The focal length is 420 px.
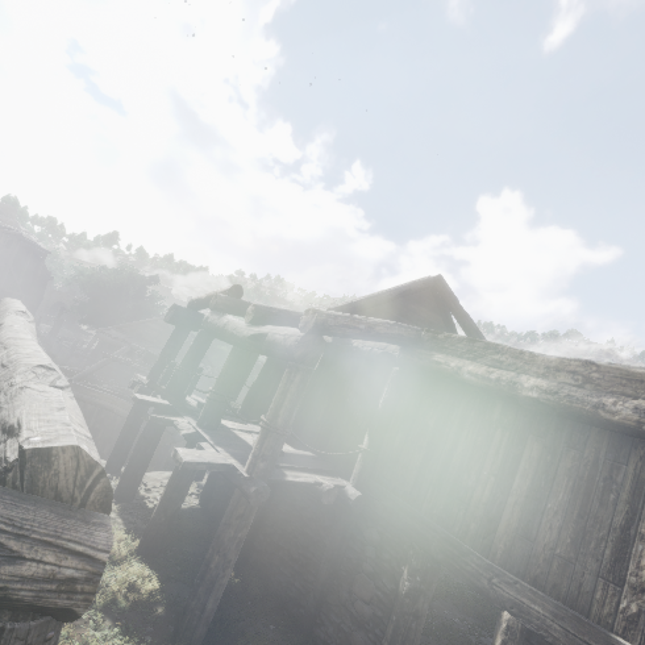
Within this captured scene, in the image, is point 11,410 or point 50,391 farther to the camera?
point 50,391

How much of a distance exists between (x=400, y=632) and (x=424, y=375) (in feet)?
12.4

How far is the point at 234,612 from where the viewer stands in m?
7.17

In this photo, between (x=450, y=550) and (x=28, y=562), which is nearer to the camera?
(x=28, y=562)

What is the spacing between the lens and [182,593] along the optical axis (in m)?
7.26

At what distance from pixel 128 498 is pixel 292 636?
501cm

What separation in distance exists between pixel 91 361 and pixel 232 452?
4229 centimetres

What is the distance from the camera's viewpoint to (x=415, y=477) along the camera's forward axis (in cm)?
668

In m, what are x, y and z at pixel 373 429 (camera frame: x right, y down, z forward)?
(0.94, 1.97, 7.66)

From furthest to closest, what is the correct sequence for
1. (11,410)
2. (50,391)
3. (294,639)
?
1. (294,639)
2. (50,391)
3. (11,410)

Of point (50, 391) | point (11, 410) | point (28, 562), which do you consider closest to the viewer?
point (28, 562)

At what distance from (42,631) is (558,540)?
5211 millimetres

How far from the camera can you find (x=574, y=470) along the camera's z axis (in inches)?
200

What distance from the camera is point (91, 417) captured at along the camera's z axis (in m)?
24.1

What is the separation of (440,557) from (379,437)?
2162 mm

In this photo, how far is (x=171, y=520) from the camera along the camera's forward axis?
8121 millimetres

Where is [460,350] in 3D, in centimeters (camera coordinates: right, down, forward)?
(234, 49, 702)

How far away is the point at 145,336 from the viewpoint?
148 ft

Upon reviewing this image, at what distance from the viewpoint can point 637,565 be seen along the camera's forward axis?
14.1 feet

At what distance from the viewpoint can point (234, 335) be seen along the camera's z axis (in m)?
8.49

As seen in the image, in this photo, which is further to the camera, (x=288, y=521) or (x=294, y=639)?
(x=288, y=521)

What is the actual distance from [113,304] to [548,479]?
5799 centimetres

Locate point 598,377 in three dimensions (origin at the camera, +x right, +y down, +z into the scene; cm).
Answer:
(355, 71, 526)
